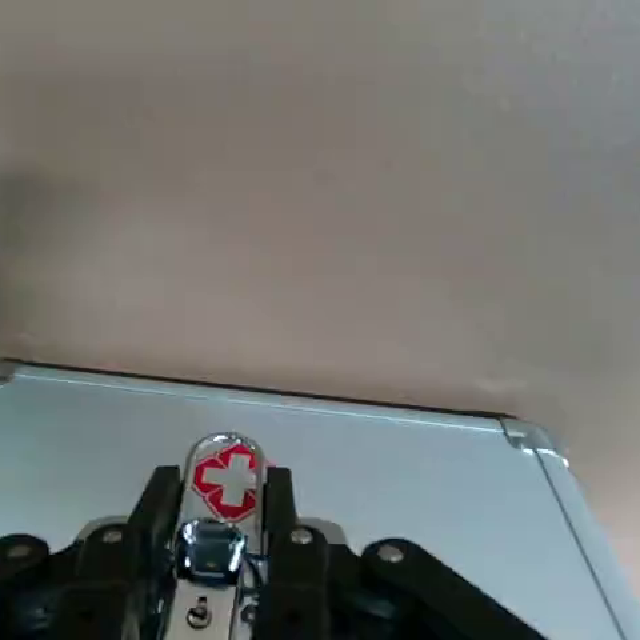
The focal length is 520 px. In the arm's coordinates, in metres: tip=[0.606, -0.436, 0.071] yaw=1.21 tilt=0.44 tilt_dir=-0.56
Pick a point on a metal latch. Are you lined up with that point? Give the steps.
Metal latch: at (228, 482)
Where the gripper would land: (224, 495)
Offset right in the image: about 0.000 m
Offset up in the image: about -0.003 m
Image right, in the arm's axes = (cos(yaw), sin(yaw)) = (cos(1.21), sin(1.21)) = (0.353, 0.936)
Image up, in the arm's axes = (-sin(yaw), cos(yaw)) = (-0.936, 0.353)
Move = offset right * image right + offset up * image up = 0.000 * (0.353, 0.936) + (-0.003) * (-0.936, 0.353) = (0.003, -0.001) m
Target = tip + move = (0.606, -0.436) + (0.003, -0.001) = (0.609, -0.437) m
Distance to move = sqrt(0.003^2 + (-0.001)^2) = 0.003 m
Lined up (within 0.02 m)? 0.003 < 0.02, so yes
